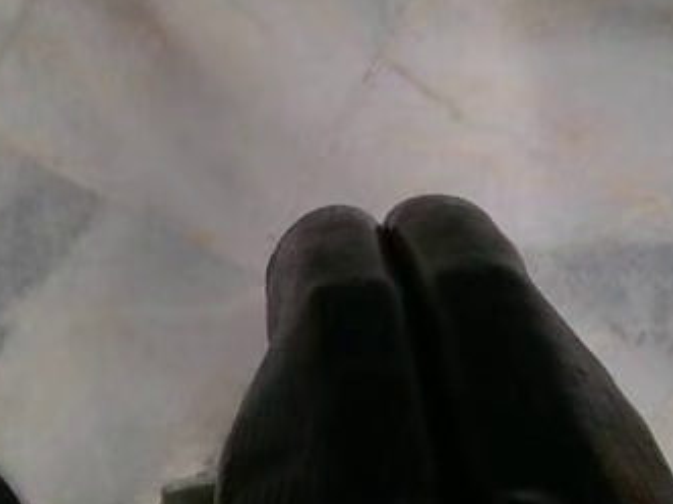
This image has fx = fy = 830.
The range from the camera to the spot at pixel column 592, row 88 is 0.633 m.
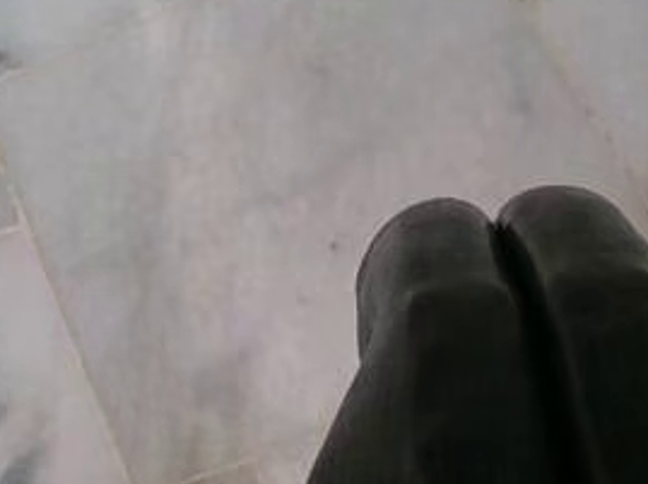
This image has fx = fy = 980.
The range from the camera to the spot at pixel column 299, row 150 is 0.667 m.
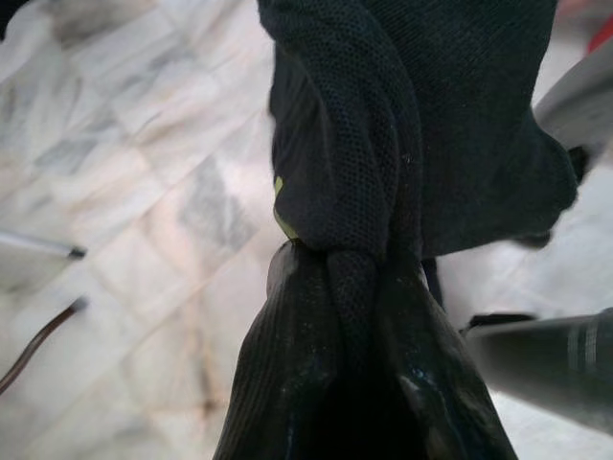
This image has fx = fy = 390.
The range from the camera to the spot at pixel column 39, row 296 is 0.953 m.
